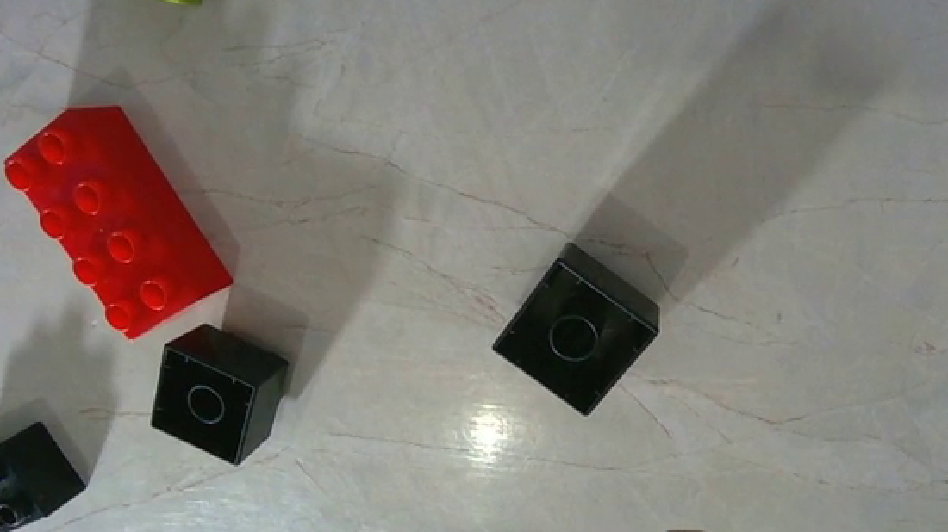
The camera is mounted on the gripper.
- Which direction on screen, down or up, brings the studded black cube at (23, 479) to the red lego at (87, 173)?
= up
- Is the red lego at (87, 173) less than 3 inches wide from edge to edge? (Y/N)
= Y
